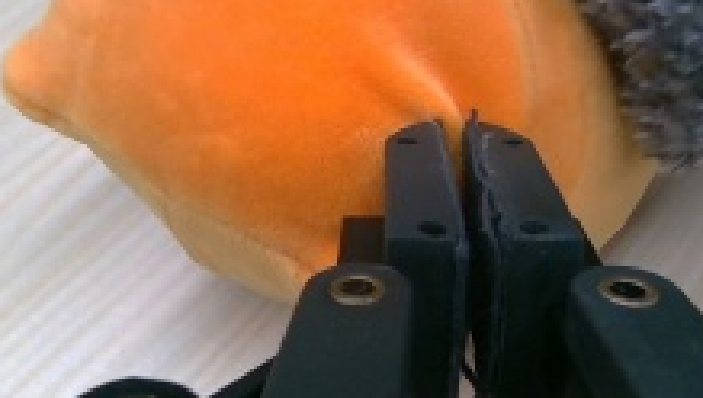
Along the optical axis, what's the offset from the point at (582, 364) to the point at (460, 107), in meters? Digits only.
0.041

Of the two, the point at (351, 165) and the point at (261, 325), which one is farther back?
point at (261, 325)

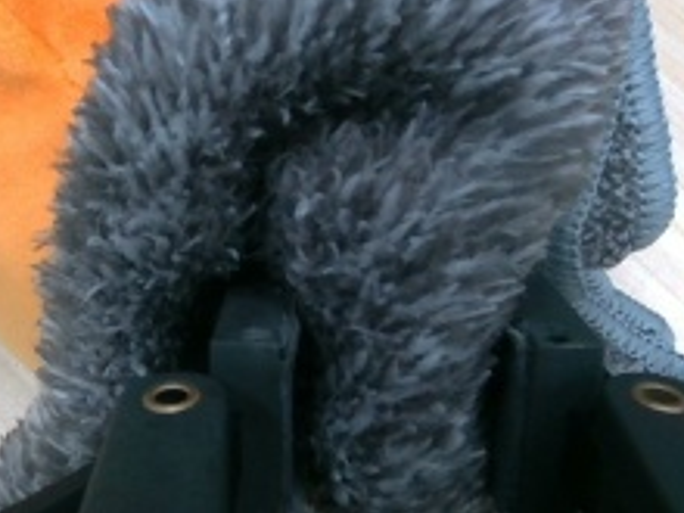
Of the two, the point at (682, 203) and the point at (169, 362), which one is farther back?
point at (682, 203)

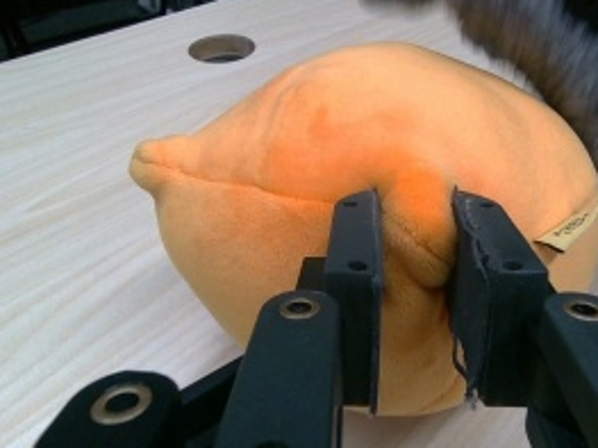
Of the two, the point at (92, 135) and the orange plush toy @ (346, 151), which one is farther back?
point at (92, 135)

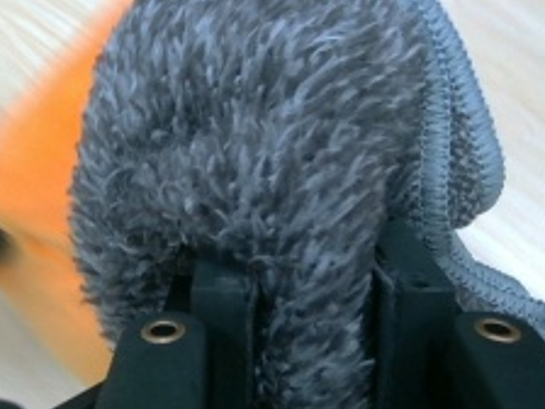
Of the two, the point at (49, 1) and the point at (125, 217), which one is farther back?
point at (49, 1)

